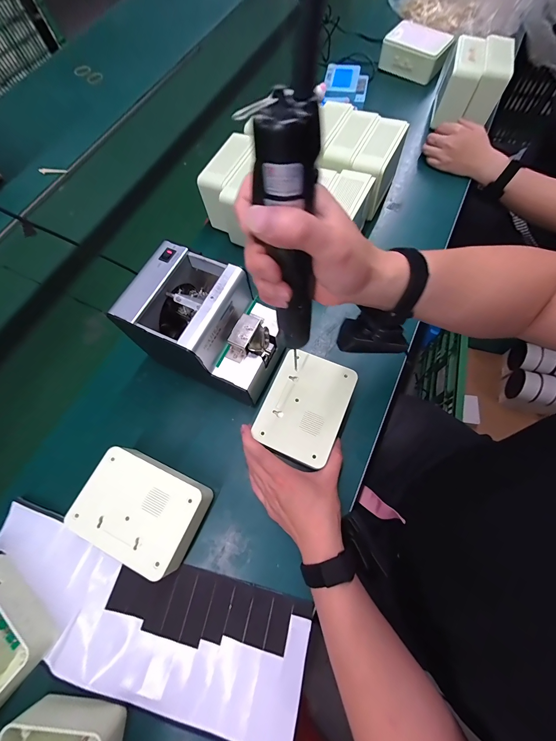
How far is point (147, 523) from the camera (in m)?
0.341
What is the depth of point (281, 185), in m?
0.212
